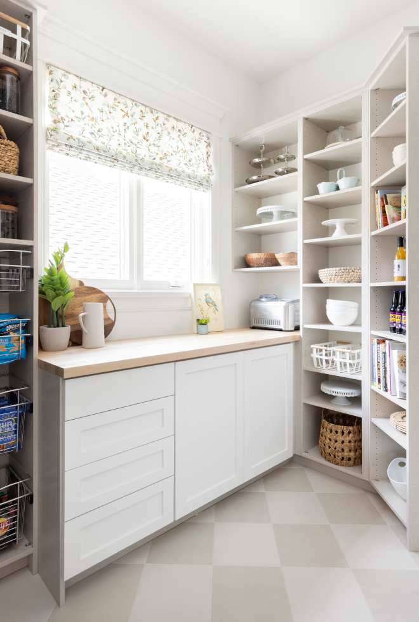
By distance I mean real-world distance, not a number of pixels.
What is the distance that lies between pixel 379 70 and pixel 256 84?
145 cm

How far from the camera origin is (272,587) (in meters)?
1.37

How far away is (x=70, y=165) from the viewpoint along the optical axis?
6.43ft

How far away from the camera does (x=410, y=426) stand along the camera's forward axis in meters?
1.56

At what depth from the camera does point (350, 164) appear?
94.7 inches

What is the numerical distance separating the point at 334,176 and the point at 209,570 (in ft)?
8.03

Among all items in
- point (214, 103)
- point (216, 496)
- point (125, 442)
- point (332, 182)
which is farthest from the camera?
point (214, 103)

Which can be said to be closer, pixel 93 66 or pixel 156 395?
pixel 156 395

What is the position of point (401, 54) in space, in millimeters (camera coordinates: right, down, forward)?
(869, -1160, 1619)

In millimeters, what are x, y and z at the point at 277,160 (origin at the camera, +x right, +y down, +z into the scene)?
(493, -1102, 2611)

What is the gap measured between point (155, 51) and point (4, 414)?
7.44 feet

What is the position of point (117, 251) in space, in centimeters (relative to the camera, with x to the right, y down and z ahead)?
(-56, -36, 217)

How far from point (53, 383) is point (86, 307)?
46 cm

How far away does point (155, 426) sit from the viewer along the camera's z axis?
1540 mm

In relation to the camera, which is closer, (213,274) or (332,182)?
(332,182)

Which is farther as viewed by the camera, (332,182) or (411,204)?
(332,182)

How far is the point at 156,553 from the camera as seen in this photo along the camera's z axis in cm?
155

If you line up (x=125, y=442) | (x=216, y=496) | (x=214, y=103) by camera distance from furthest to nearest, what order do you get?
(x=214, y=103) → (x=216, y=496) → (x=125, y=442)

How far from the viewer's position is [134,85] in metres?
2.14

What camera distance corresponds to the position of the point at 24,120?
1.40m

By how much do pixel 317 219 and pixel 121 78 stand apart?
1.48m

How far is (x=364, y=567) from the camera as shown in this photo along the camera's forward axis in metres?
1.46

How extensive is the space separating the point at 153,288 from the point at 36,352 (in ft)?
3.28
